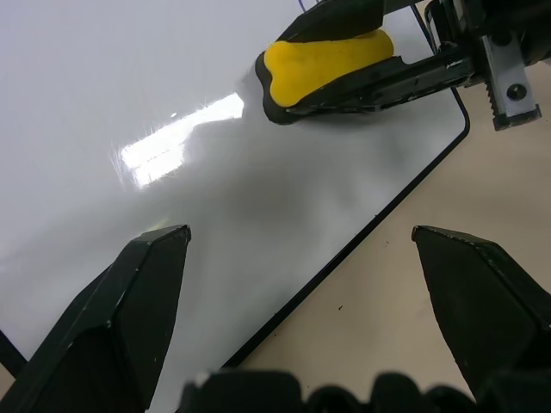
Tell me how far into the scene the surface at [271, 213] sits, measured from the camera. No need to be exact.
around 0.16 metres
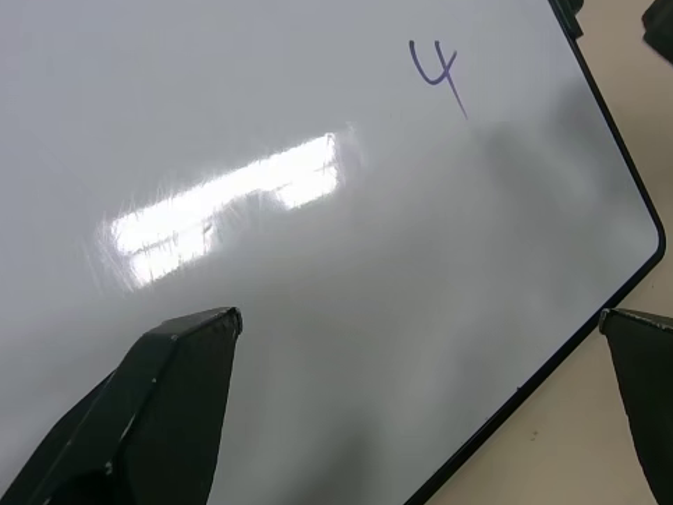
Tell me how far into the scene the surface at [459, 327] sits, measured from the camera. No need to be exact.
around 0.18 metres
